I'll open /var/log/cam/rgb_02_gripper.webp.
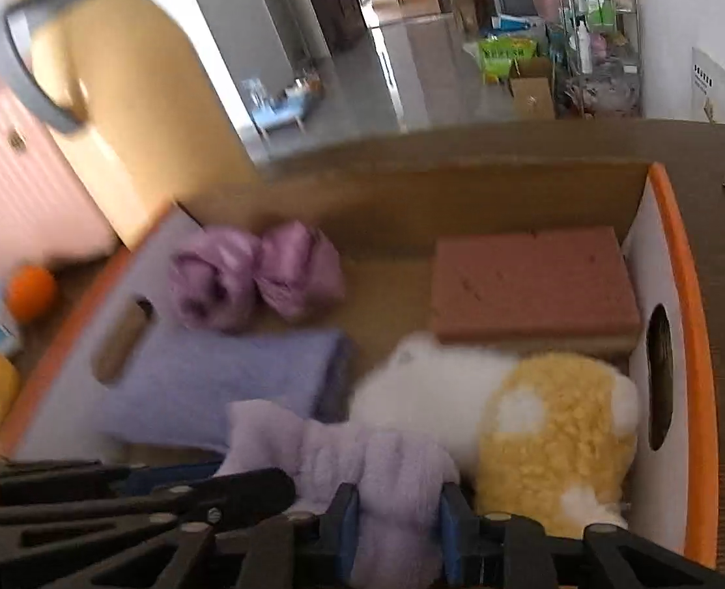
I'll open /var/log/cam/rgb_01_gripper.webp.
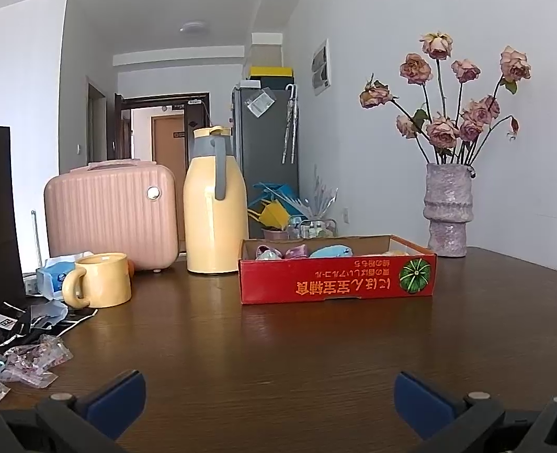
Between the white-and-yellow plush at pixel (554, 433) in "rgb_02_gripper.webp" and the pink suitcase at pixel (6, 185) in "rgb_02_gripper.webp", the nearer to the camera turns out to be the white-and-yellow plush.
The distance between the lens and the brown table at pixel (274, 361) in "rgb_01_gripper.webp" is 39.3 centimeters.
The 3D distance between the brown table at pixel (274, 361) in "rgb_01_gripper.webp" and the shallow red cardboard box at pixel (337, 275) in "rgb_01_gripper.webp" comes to 22.7 centimeters.
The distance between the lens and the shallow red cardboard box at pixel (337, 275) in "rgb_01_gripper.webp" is 58.9 centimeters.
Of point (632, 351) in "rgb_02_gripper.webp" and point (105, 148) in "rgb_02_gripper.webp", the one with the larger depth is point (105, 148) in "rgb_02_gripper.webp".
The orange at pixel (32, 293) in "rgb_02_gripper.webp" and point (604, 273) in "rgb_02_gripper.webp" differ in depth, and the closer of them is point (604, 273) in "rgb_02_gripper.webp".
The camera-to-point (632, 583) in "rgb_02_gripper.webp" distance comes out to 5.6 centimeters.
